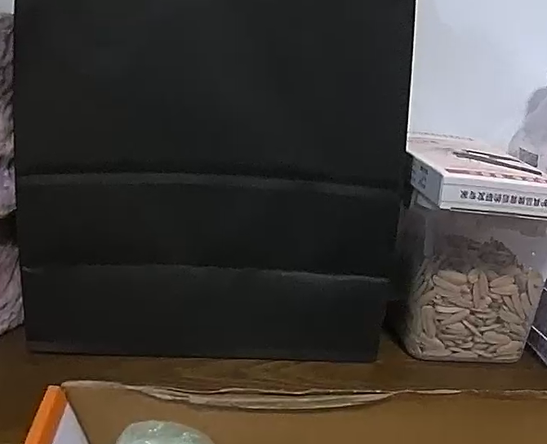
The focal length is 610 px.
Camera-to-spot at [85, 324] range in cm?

40 centimetres

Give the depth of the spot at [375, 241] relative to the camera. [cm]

40 centimetres

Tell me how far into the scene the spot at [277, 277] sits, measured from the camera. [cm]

41 centimetres

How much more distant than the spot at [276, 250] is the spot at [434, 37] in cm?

8 centimetres

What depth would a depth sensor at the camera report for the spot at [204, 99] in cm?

38 centimetres

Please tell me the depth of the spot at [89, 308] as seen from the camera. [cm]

40 centimetres

